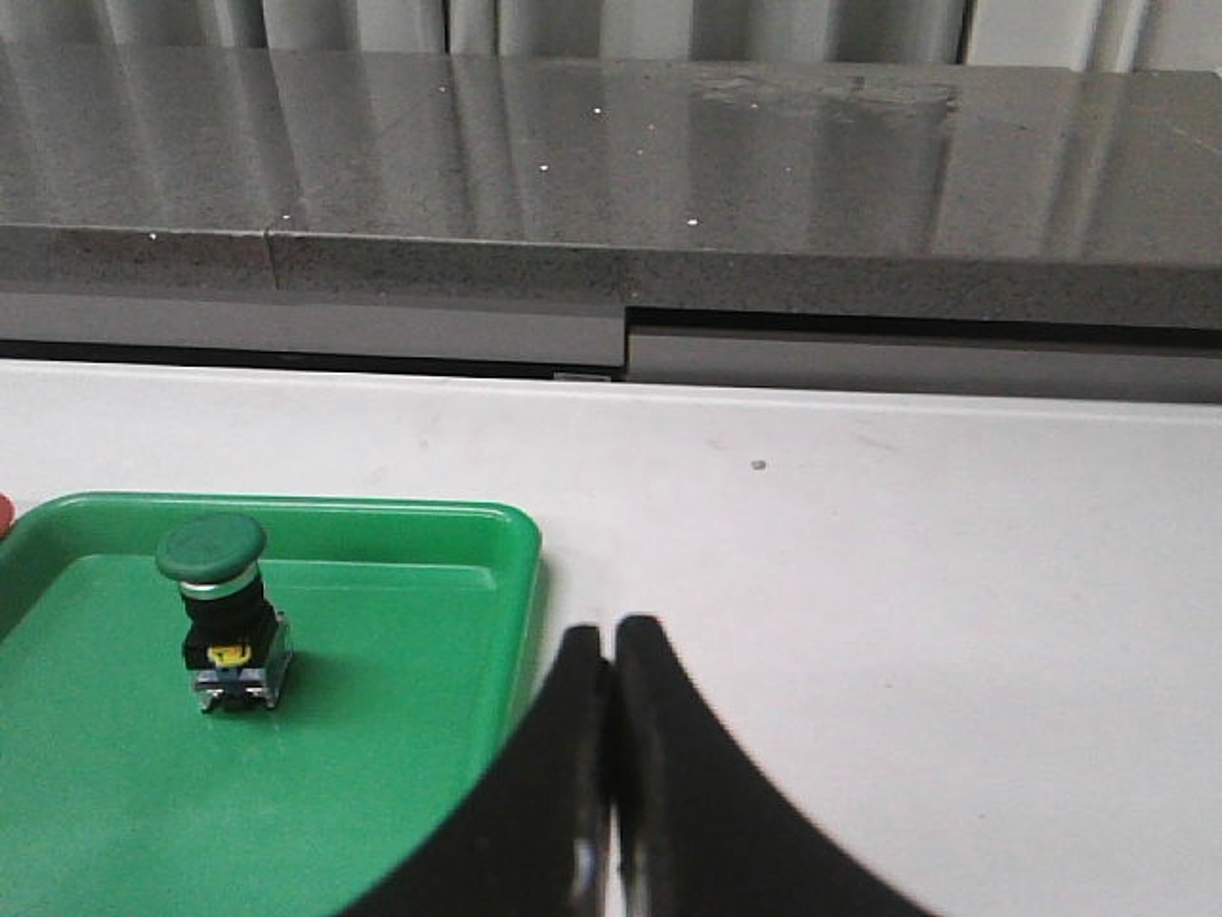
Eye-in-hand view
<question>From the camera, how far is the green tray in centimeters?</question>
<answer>About 42.5 cm.</answer>
